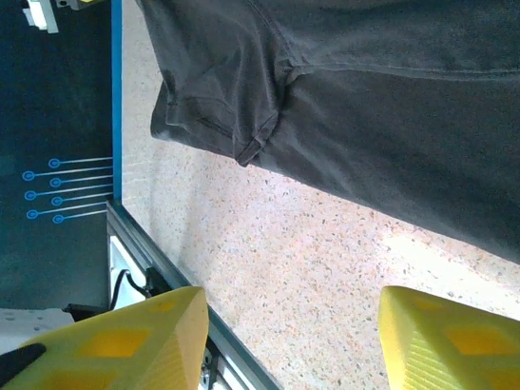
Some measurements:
> Which way should I jog the tool to line it up with the shirt at pixel (409, 76), left or right?
A. left B. right
B
> To line the tool tip up with the shirt at pixel (409, 76), do you move up or down in the image?
A. down B. up
B
> What is the depth gap between the gripper fingertips and the shirt at pixel (409, 76), along the approach direction only?
A. 6.1 inches B. 13.4 inches C. 19.9 inches D. 9.0 inches
A
